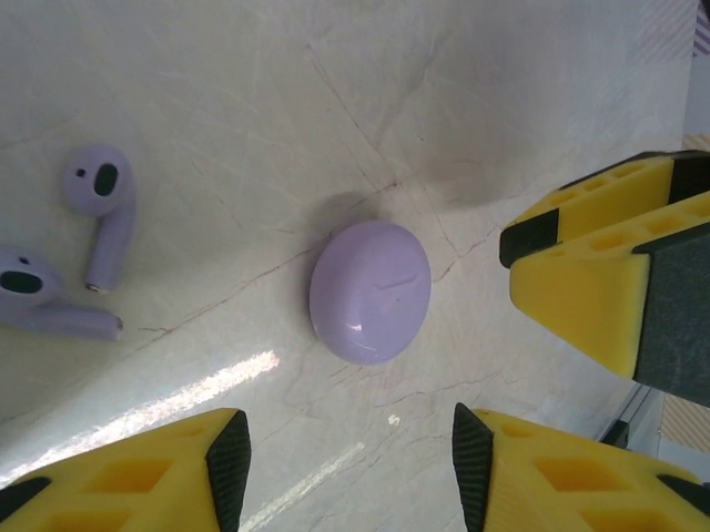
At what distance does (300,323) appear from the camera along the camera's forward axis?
0.473 feet

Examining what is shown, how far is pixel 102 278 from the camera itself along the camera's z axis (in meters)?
0.098

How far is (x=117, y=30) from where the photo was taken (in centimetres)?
9.6

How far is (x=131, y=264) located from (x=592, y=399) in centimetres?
40.9

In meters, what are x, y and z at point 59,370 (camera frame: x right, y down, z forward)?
(-0.066, 0.024, 0.098)

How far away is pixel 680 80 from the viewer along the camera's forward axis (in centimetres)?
43.4

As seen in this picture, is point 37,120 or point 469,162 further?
point 469,162

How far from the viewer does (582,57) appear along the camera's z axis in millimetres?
267

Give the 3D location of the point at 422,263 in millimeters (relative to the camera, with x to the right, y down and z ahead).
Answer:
(26, -1, 153)

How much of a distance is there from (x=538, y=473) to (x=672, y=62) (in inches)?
19.49

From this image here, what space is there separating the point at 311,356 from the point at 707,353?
4.35 inches

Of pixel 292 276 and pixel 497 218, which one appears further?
pixel 497 218

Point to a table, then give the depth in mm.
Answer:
(211, 244), 119 mm

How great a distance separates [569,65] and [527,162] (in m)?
0.074

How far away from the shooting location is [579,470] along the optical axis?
0.222 feet

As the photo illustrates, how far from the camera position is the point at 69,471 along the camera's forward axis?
2.55 inches

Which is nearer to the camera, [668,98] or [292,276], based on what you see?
[292,276]

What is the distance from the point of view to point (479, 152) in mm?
203
